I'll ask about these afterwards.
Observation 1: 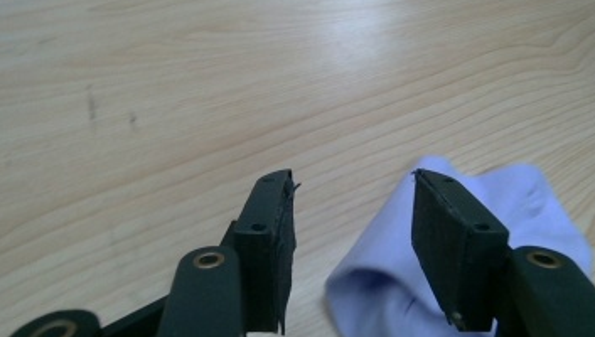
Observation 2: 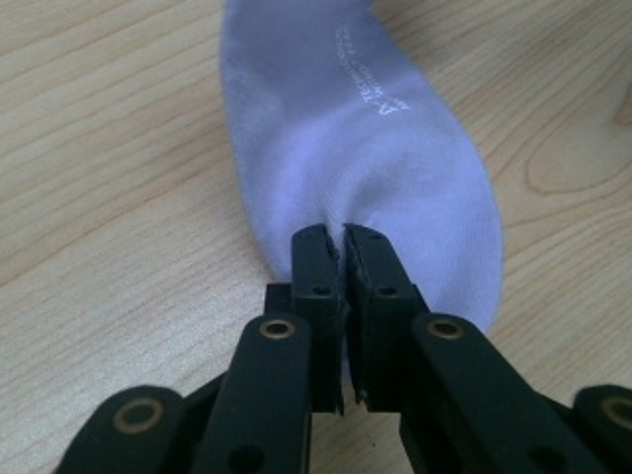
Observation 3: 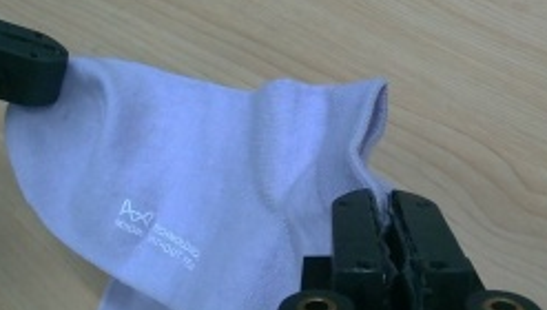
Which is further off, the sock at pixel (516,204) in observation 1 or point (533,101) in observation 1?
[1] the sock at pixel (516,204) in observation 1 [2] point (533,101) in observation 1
[2]
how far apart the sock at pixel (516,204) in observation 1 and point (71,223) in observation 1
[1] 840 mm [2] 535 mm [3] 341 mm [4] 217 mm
[4]
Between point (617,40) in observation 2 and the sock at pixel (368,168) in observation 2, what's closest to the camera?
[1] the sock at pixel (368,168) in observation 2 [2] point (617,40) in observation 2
[1]
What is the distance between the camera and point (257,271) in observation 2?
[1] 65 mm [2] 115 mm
[2]
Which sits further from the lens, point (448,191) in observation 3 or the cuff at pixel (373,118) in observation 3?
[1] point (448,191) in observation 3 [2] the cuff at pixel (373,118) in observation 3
[1]
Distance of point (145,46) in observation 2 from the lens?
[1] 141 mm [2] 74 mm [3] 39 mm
[1]
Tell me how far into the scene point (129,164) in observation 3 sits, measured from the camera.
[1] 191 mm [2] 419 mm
[1]
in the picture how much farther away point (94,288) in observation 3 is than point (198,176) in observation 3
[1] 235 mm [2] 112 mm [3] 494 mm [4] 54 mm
[4]
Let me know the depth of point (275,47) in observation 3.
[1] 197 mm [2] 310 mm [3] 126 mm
[2]
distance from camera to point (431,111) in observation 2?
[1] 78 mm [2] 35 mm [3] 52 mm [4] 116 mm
[4]
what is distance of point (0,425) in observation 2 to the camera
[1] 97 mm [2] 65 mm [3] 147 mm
[1]
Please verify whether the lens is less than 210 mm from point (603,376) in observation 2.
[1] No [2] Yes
[2]
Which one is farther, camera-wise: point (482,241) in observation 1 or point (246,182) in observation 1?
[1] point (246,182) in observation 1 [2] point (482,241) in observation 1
[1]
